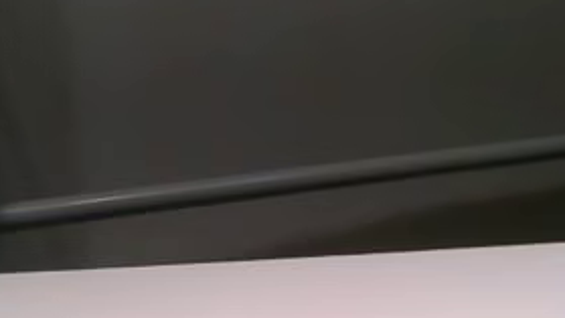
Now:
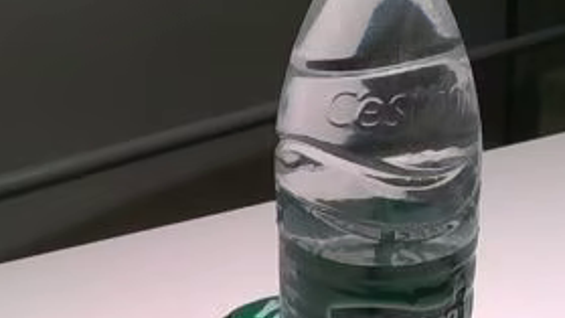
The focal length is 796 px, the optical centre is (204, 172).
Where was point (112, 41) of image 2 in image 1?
[425, 44]
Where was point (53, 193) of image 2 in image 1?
[337, 195]
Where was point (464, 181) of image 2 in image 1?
out of view
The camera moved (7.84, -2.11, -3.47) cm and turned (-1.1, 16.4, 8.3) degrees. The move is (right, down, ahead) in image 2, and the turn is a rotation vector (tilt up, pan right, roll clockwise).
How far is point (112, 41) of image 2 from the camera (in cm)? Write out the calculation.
In image 1: (425, 44)
Lens distortion: small
Without the rotation = (425, 44) rotated by (1.1, -16.4, -8.3) degrees = (172, 19)
Shift in x = 172 - 112 = 60 px
Pixels from centre = 172 - 204 = -32 px
Depth = (focal length * move right - pixels from centre * move ahead) / shift = (796 * 7.84 - (-32) * (-3.47)) / 60 = (6240.64 - 111.04) / 60 = 6129.6 / 60 = 102.2 cm
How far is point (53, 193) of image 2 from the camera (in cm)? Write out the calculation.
In image 1: (337, 195)
Lens distortion: small
Without the rotation = (337, 195) rotated by (1.1, -16.4, -8.3) degrees = (109, 177)
Shift in x = 109 - 53 = 56 px
Pixels from centre = 109 - 204 = -95 px
Depth = (focal length * move right - pixels from centre * move ahead) / shift = (796 * 7.84 - (-95) * (-3.47)) / 56 = (6240.64 - 329.65) / 56 = 5910.99 / 56 = 105.6 cm
